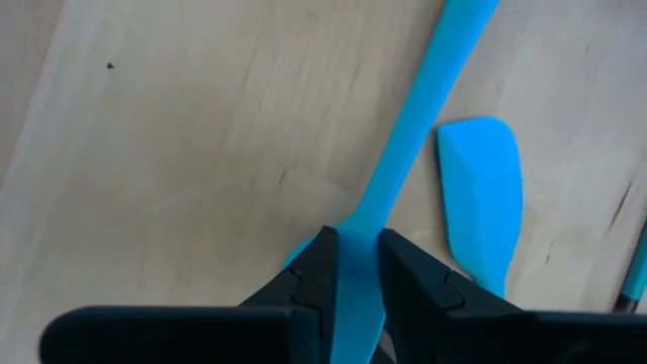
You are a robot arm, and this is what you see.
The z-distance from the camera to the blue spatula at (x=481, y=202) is 4.8 inches.
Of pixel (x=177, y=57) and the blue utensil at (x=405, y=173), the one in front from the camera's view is pixel (x=177, y=57).
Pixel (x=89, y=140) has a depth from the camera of 3.0 inches.
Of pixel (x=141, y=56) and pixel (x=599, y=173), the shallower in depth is pixel (x=141, y=56).
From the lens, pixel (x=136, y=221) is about 3.3 inches away.
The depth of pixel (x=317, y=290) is 2.6 inches.
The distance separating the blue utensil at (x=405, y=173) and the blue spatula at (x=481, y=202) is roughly 1.5 inches.
